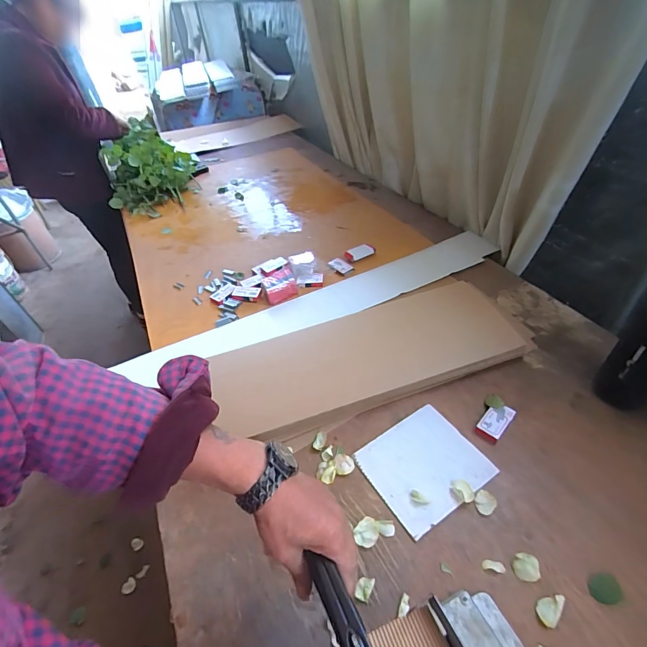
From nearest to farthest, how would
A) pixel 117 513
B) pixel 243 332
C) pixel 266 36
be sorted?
pixel 243 332
pixel 117 513
pixel 266 36

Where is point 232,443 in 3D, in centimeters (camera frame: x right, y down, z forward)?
(-8.9, 11.7, 36.0)

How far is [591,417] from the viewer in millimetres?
625

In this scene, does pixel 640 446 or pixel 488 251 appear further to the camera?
pixel 488 251

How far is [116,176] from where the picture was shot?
4.441 feet

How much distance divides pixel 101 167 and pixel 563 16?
1408 mm

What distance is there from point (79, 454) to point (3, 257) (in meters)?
2.177

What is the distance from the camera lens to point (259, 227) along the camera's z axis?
1198mm

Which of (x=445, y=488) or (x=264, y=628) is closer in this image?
(x=264, y=628)

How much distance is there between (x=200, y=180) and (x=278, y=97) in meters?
0.761

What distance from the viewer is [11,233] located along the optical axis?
210.0 cm

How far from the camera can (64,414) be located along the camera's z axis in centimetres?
29.7

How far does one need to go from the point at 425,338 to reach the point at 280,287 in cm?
37.3

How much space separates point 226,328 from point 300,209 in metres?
0.586

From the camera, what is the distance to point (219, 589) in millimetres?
491

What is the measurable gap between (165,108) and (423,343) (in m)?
1.977

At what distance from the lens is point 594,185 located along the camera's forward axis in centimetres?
74.7

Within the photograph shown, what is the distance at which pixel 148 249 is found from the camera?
114.9 cm

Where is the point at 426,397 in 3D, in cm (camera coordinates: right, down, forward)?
(19.1, 13.8, 68.3)

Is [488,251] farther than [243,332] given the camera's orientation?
Yes

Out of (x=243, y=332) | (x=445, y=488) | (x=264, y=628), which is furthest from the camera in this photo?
(x=243, y=332)

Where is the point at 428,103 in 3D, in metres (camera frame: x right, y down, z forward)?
(0.293, -0.610, 1.025)

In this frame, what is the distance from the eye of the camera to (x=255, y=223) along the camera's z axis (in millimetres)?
1217
